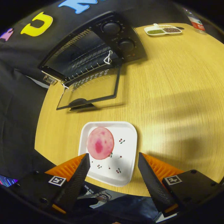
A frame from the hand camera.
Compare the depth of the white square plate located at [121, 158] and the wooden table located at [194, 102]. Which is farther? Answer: the white square plate
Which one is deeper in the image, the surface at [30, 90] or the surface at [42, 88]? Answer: the surface at [42, 88]
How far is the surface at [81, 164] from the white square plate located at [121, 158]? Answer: about 0.104 m
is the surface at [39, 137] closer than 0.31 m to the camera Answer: nope
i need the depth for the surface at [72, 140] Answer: about 0.294 m
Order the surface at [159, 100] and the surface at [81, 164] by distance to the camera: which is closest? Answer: the surface at [81, 164]
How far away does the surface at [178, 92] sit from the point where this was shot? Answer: about 0.167 m
